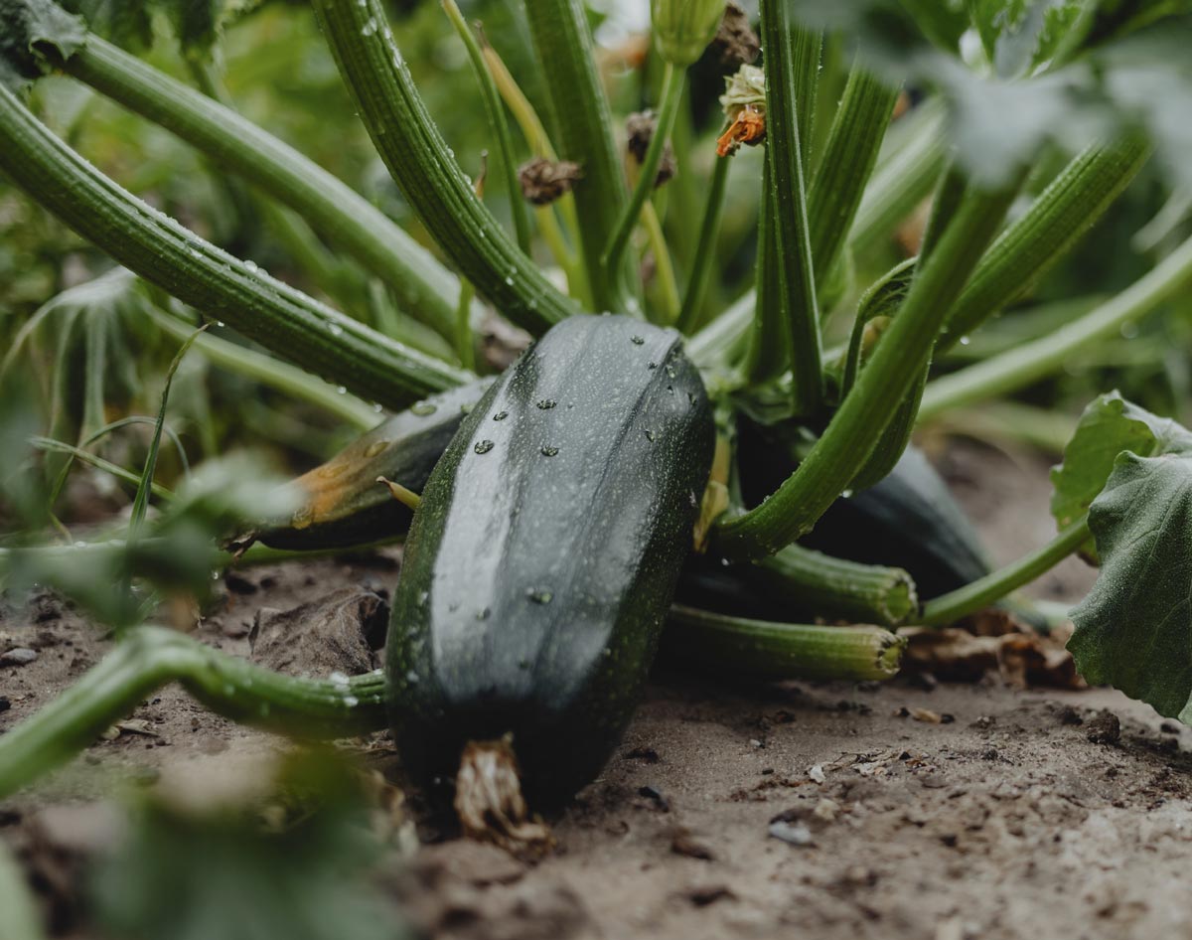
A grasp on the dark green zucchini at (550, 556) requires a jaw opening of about 93 millimeters.
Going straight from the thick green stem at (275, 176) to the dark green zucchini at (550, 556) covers 298 millimeters.
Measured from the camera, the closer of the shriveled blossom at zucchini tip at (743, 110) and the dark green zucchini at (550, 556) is the dark green zucchini.
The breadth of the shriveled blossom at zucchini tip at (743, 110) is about 18 millimeters.
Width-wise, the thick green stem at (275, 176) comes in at 23 millimeters.
